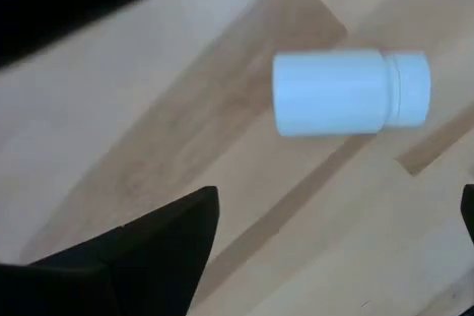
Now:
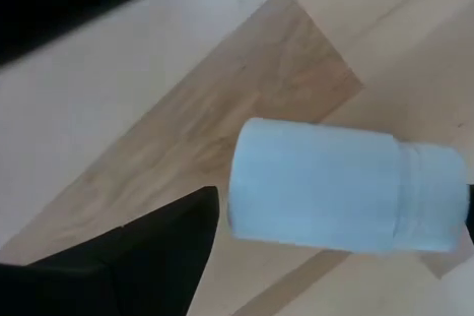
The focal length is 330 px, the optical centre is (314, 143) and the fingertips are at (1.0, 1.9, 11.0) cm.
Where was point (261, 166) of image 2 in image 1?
[292, 84]
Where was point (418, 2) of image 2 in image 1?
out of view
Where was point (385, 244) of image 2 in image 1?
[378, 123]
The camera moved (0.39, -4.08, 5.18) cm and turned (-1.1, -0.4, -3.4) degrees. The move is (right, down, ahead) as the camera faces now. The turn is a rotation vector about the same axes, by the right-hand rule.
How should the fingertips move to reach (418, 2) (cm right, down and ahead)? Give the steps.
In image 1: out of view, so can't triangulate
Depth: about 11.7 cm
Right of the camera = (x - centre x) * depth / focal length = (418 - 314) * 11.7 / 330 = 3.7 cm
Down from the camera = (y - centre y) * depth / focal length = (2 - 143) * 11.7 / 330 = -5.0 cm
Offset = (right, down, depth) - fingertips = (3.7, -5.0, 11.7) - (1.0, 1.9, 11.0) = (2.7, -6.9, 0.7) cm
Is that point where the fingertips would close? no
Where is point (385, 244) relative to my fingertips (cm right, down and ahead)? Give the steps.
In image 1: (378, 123)
Lens distortion: small
Corrected for the turn = (378, 123) rotated by (1.1, 0.4, 3.4) degrees = (382, 121)
Disparity in y = 121 - 244 = -123 px
Pixels from centre = 121 - 143 = -22 px
Depth = (focal length * move down - pixels from centre * move ahead) / disparity = (330 * (-4.08) - (-22) * 5.18) / (-123) = (-1346.4 - (-113.96)) / (-123) = -1232.44 / (-123) = 10.0 cm
Right of the camera = (x - centre x) * depth / focal length = (385 - 314) * 10.0 / 330 = 2.2 cm
Down from the camera = (y - centre y) * depth / focal length = (244 - 143) * 10.0 / 330 = 3.1 cm
Offset = (right, down, depth) - fingertips = (2.2, 3.1, 10.0) - (1.0, 1.9, 11.0) = (1.2, 1.2, -1.0) cm
Is that point where the fingertips would close? yes
